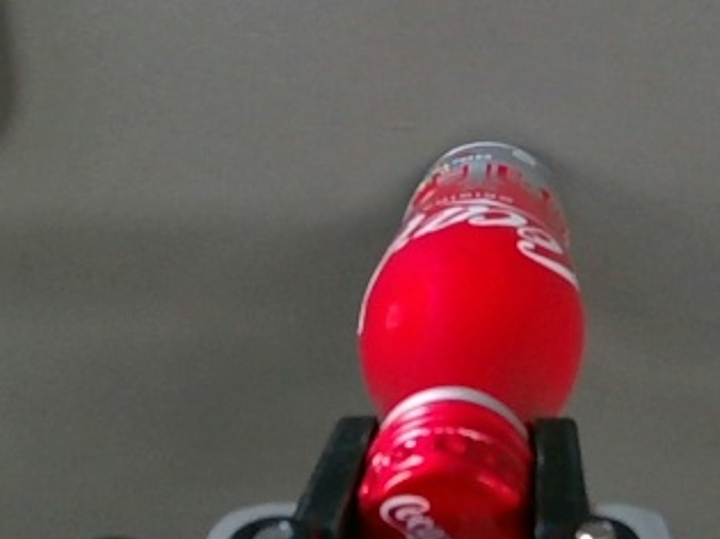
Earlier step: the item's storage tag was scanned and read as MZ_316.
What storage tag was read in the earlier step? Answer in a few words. The tag was MZ_316.
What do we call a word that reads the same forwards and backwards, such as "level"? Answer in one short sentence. It is called a palindrome.
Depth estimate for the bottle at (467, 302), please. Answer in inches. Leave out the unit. 6.7
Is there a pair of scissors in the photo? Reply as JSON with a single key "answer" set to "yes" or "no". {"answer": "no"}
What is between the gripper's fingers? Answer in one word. Bottle
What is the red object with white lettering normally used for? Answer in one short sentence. It is used to hold a drink.
